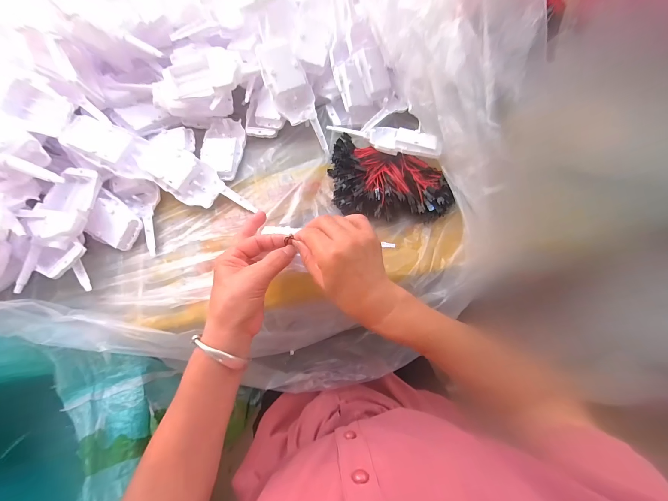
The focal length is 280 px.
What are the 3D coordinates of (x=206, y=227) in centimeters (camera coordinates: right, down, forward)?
(-18.2, -3.3, 40.7)

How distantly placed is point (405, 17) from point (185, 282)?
0.438 meters

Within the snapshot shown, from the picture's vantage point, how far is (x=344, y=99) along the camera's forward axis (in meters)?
0.418

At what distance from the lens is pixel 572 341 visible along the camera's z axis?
4.013 ft

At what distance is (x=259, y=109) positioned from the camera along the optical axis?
445 millimetres

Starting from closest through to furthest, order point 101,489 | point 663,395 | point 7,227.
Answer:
point 101,489 → point 7,227 → point 663,395

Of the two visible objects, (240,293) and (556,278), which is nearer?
(240,293)

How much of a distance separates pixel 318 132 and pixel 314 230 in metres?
0.224

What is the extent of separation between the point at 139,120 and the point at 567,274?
4.647 feet

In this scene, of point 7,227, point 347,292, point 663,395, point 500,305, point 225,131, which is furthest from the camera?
point 500,305

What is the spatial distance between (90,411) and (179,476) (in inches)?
6.64

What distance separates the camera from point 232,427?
2.683 feet

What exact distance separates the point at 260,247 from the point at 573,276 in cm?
125.2

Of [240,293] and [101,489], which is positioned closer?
[240,293]

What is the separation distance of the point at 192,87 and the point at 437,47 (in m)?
0.335

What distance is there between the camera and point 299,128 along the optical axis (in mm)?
447

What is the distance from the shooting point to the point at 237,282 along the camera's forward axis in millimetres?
266

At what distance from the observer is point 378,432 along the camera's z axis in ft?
0.886

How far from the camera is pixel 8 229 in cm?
32.3

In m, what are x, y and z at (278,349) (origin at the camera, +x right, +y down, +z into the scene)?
(-0.080, 0.143, 0.411)

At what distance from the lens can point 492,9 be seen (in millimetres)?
319

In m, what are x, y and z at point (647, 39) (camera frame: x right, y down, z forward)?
(0.640, -0.431, 0.581)
